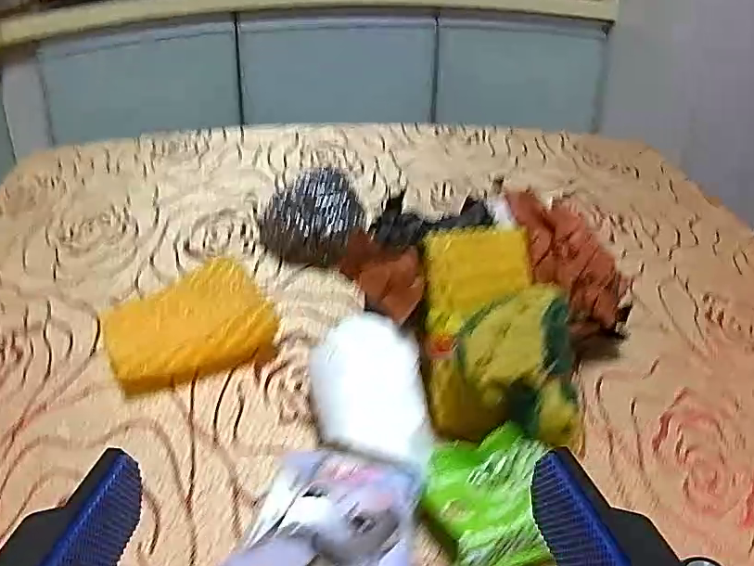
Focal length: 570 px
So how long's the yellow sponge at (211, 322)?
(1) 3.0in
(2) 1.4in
1
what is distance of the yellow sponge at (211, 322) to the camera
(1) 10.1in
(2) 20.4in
1
